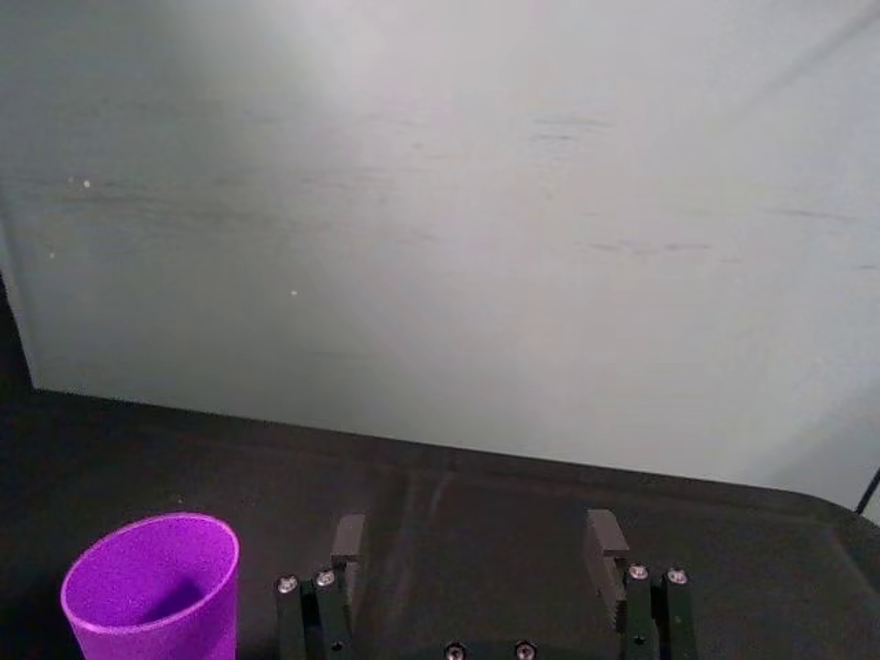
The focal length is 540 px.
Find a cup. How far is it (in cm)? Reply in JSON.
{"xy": [151, 585], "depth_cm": 23.8}
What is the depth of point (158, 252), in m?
0.787
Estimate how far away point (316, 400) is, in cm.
81.5
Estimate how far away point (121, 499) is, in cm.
38.3
